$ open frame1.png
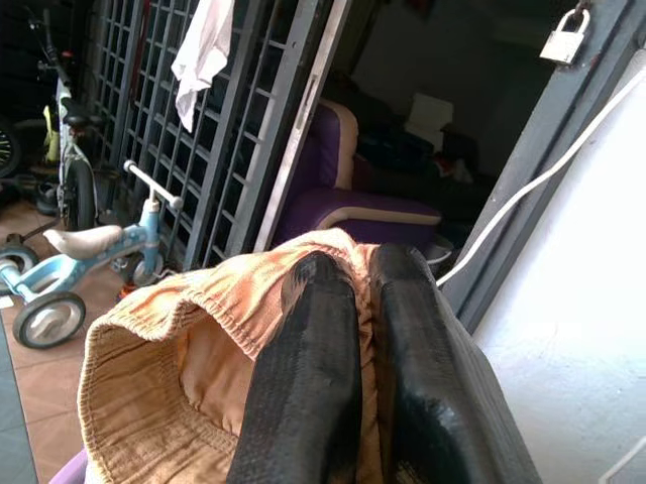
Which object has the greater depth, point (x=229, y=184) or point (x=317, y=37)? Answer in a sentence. It would be point (x=229, y=184).
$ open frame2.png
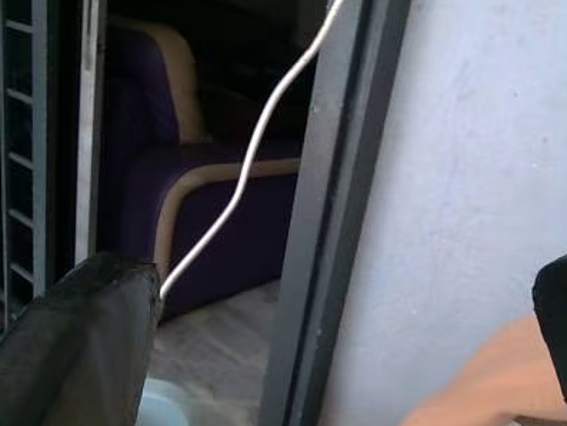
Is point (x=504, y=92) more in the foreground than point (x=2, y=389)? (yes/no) No.
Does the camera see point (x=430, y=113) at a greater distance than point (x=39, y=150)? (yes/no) No.
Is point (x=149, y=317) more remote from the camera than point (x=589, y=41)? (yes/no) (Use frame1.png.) No.
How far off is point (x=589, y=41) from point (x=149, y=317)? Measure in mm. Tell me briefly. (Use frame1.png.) About 746 millimeters apart.
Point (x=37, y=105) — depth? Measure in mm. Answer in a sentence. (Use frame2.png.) I'd estimate 1173 millimeters.
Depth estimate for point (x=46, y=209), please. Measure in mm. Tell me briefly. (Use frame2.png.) Maybe 1246 millimeters.
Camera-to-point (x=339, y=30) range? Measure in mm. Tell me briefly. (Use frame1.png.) Close to 1168 millimeters.
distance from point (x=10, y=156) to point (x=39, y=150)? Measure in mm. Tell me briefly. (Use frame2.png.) About 146 millimeters, straight-line.
